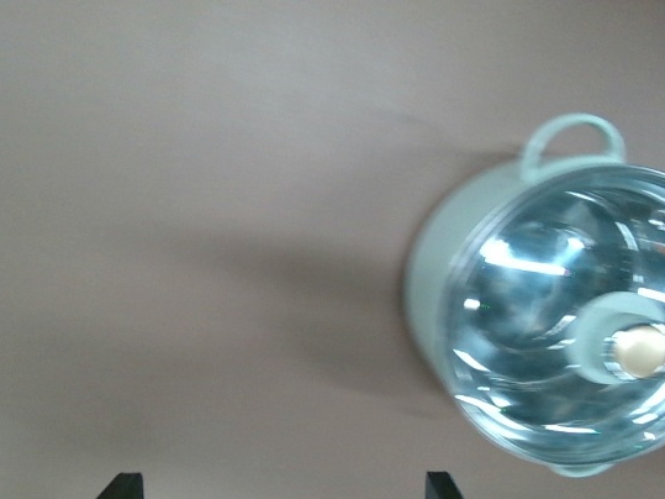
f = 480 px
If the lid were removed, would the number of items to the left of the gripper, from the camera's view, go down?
no
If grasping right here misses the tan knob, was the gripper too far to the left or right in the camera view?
left
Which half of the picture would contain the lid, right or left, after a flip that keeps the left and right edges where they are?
right
